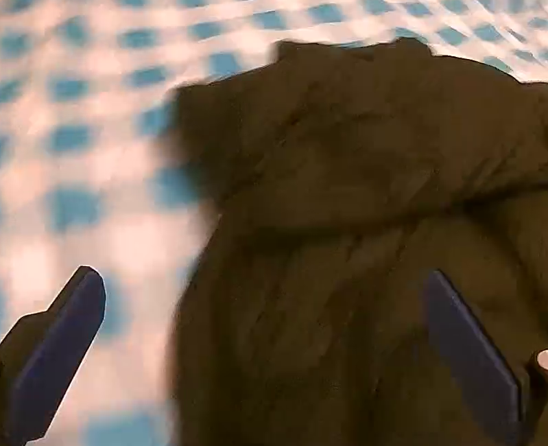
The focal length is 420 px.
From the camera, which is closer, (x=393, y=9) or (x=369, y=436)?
(x=369, y=436)

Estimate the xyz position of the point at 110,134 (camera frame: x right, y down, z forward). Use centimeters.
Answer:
(-18.2, -9.5, 44.1)

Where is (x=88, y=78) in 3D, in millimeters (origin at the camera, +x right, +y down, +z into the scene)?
(-250, -186, 506)

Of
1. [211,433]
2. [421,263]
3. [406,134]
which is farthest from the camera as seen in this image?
[406,134]

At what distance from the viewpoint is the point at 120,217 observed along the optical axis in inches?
14.39

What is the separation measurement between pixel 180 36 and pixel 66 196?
359 millimetres

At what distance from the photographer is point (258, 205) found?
0.328 metres

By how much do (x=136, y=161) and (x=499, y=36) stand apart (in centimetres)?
72.8

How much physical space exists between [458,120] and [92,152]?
1.245 feet

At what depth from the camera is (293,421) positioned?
24.6 cm

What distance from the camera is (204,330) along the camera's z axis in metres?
0.279

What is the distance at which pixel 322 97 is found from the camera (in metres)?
0.383

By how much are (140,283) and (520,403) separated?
0.299 m

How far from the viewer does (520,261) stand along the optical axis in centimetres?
31.8

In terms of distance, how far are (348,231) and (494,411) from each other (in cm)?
24.9

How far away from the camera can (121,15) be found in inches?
23.81

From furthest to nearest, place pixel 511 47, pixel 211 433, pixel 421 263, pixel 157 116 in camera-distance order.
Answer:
pixel 511 47 → pixel 157 116 → pixel 421 263 → pixel 211 433

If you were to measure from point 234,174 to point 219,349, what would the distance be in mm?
150

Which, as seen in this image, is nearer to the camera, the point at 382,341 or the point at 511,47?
the point at 382,341

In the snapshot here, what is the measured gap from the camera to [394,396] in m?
0.251

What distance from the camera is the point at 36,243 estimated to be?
330 mm

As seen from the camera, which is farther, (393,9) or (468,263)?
(393,9)

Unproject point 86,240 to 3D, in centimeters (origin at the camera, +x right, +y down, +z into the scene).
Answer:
(-16.1, 1.9, 34.3)
